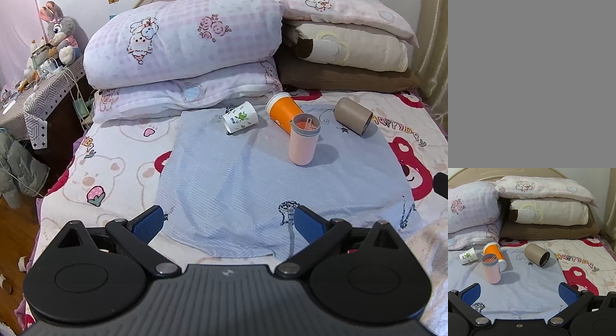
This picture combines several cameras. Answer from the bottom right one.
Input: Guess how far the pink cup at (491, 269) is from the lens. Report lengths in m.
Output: 0.440 metres.
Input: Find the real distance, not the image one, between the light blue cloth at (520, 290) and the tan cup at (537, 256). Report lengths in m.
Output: 0.170 metres.
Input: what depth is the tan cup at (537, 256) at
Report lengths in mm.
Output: 561 millimetres.
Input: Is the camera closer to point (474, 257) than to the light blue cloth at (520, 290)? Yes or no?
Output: No.
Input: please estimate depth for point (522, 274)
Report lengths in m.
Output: 0.545 metres.
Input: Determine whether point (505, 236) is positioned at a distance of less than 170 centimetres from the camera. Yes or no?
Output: Yes.
